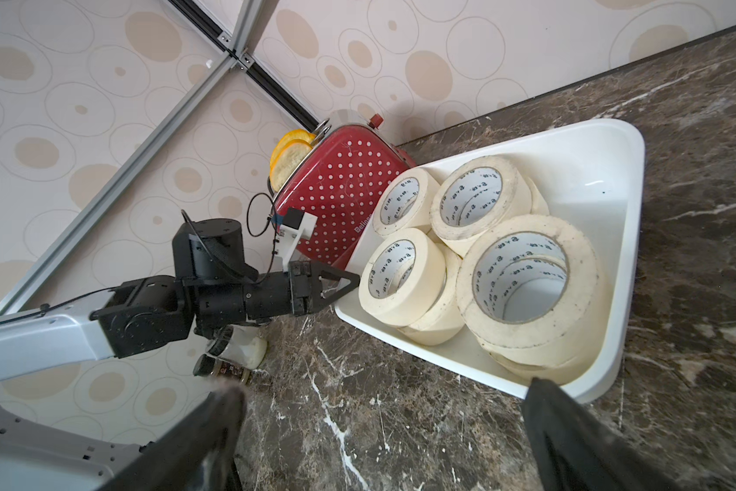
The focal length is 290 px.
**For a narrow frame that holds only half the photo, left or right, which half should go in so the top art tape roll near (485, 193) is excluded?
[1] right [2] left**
[2]

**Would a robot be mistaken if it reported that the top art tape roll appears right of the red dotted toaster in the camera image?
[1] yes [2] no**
[2]

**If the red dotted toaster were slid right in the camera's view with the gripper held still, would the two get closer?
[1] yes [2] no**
[1]

